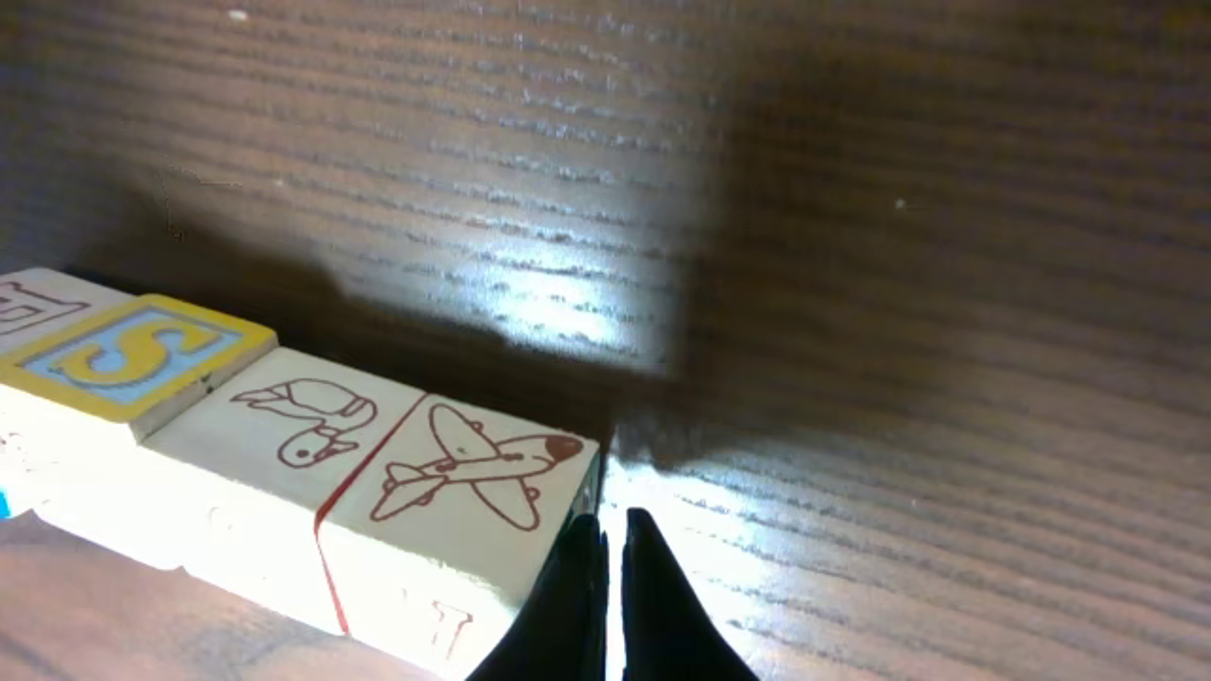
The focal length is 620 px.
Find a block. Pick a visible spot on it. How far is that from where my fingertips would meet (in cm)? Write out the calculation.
Where the fingertips would meet: pixel (598, 563), depth ≈ 9.5 cm
Block: pixel (447, 519), depth ≈ 8.3 cm
Forward = object depth - fingertip depth = 8.3 - 9.5 = -1.2 cm
Right of the fingertips ≈ -2.0 cm
Down from the fingertips ≈ -1.0 cm
Straight-line distance = sqrt(forward^2 + right^2 + down^2) = sqrt((-1.2)^2 + (-2.0)^2 + (-1.0)^2) = 2.5 cm
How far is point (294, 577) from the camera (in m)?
0.090
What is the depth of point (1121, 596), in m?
0.096
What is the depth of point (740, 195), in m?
0.090
